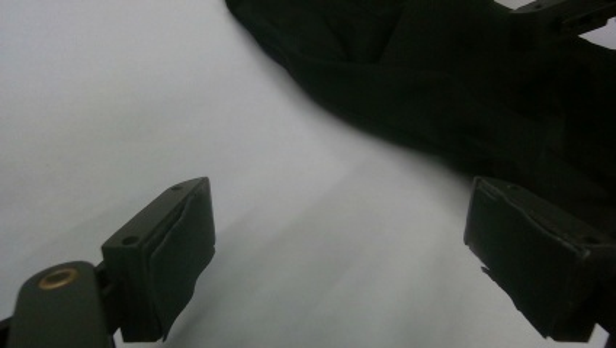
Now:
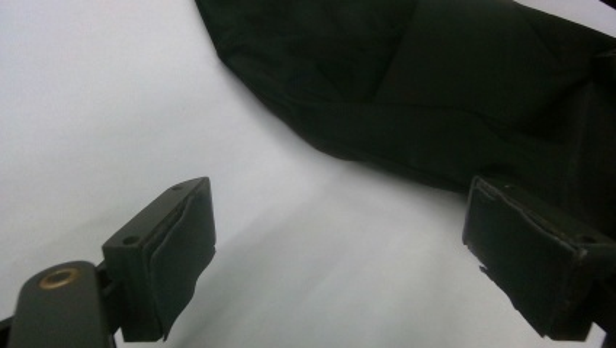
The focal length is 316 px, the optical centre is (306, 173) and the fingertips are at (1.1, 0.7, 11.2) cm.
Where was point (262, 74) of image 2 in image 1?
[268, 22]
